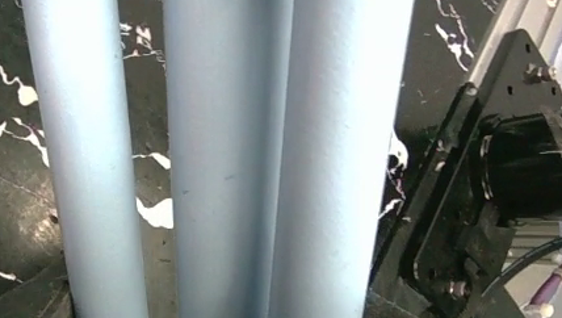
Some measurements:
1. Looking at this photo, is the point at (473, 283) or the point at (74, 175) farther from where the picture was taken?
The point at (473, 283)
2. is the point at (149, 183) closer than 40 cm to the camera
Yes
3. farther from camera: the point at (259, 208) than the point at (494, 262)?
No
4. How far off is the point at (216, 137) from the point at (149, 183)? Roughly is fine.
Around 14 cm
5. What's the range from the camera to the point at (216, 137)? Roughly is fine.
Around 8 cm
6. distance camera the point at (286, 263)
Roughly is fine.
Around 8 cm
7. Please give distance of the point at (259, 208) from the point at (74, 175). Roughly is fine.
Around 3 cm
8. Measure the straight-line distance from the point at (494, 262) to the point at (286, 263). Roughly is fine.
Around 30 cm
